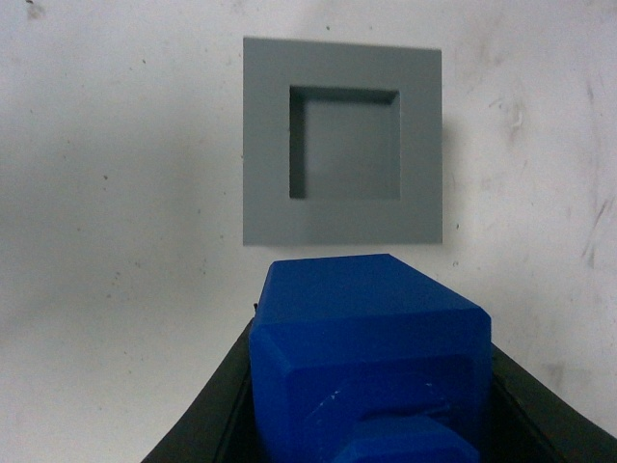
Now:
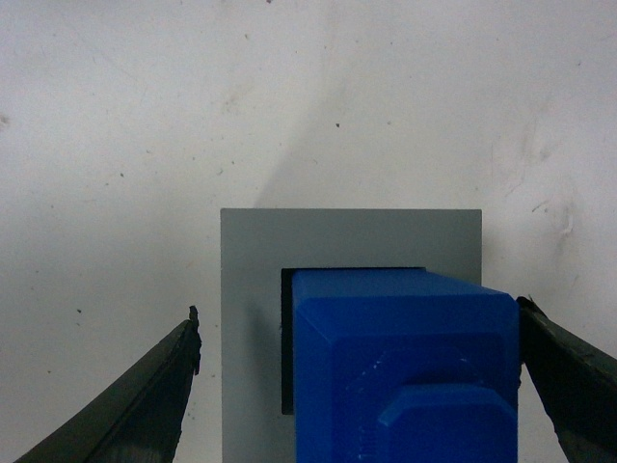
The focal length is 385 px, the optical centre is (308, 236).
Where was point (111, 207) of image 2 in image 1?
[134, 89]
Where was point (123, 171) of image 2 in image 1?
[145, 58]
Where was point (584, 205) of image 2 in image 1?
[531, 104]
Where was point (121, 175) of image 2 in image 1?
[143, 61]
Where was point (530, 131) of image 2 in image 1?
[487, 40]
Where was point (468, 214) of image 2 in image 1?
[431, 58]
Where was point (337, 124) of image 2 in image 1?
[328, 27]
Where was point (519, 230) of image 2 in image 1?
[478, 121]
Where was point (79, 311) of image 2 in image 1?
[105, 177]
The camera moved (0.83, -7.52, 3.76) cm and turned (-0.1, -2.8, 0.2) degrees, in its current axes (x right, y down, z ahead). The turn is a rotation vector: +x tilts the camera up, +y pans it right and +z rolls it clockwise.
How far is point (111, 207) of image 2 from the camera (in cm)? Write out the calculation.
In image 1: (134, 89)
Lens distortion: small
Corrected for the turn = (134, 89) rotated by (0.1, 2.8, -0.2) degrees = (156, 92)
Shift in y = 92 − 207 = -115 px
Pixels from centre = 92 − 236 = -144 px
Depth = (focal length × move down − pixels from centre × move ahead) / shift = (385 × (-7.52) − (-144) × 3.76) / (-115) = (-2895.2 − (-541.44)) / (-115) = -2353.76 / (-115) = 20.5 cm
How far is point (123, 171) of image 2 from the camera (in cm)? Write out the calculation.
In image 1: (145, 58)
Lens distortion: small
Corrected for the turn = (145, 58) rotated by (0.1, 2.8, -0.2) degrees = (166, 61)
Shift in y = 61 − 171 = -110 px
Pixels from centre = 61 − 236 = -175 px
Depth = (focal length × move down − pixels from centre × move ahead) / shift = (385 × (-7.52) − (-175) × 3.76) / (-110) = (-2895.2 − (-658)) / (-110) = -2237.2 / (-110) = 20.3 cm
